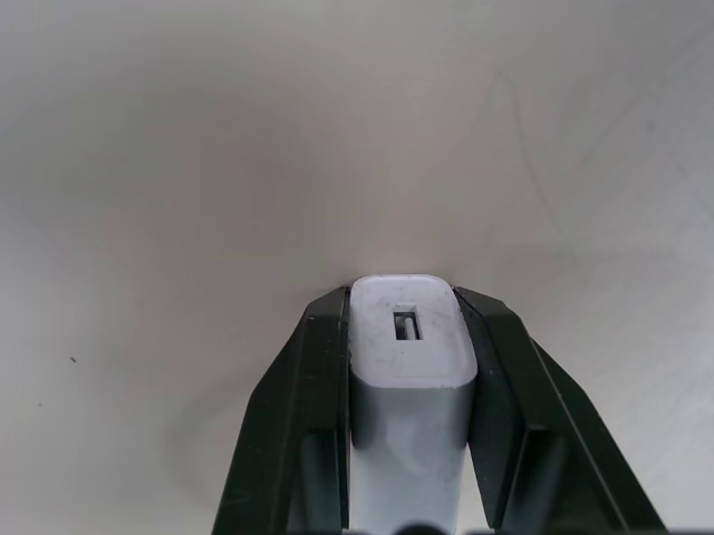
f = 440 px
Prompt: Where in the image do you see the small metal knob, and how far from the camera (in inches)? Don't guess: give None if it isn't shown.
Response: None

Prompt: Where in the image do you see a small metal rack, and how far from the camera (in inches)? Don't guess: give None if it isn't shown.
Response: None

